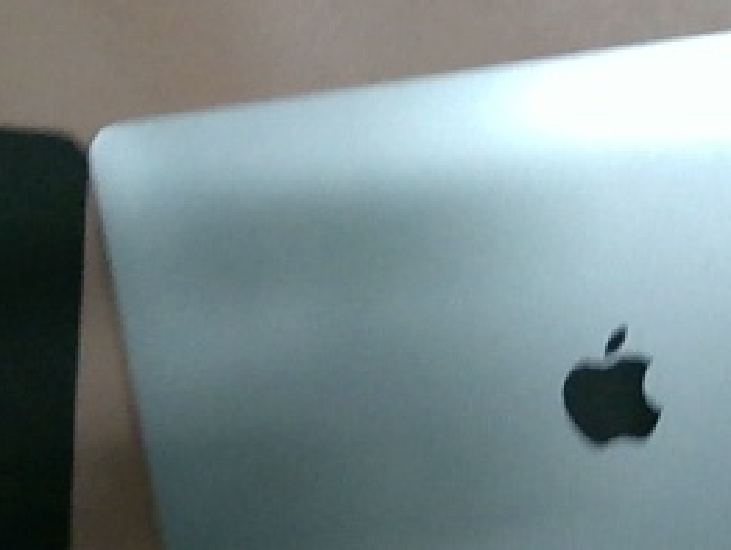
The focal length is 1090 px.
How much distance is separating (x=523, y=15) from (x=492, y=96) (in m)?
0.028

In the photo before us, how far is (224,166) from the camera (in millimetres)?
346

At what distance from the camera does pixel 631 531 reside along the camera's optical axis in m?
0.355

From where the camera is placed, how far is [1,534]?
0.384 meters

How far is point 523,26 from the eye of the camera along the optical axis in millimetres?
336

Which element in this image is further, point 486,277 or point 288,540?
point 288,540

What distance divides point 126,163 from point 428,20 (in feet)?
0.348

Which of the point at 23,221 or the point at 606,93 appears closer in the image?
the point at 606,93

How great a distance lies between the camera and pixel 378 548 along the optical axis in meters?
0.364

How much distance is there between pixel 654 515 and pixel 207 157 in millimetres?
185

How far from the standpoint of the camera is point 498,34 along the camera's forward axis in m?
0.337

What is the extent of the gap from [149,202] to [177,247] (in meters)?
0.017

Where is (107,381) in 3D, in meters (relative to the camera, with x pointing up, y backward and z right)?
(-0.035, -0.371, -0.086)

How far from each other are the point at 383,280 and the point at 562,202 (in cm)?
6.2

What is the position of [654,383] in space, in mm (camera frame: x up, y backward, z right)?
(-35, -345, 93)

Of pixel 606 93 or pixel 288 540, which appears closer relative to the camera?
pixel 606 93

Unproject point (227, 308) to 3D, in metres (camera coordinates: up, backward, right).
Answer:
(-0.010, -0.354, -0.044)

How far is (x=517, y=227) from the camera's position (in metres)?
0.340

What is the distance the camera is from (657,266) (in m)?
0.338

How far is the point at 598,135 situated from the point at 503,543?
0.137 m

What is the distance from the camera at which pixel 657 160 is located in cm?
33.2
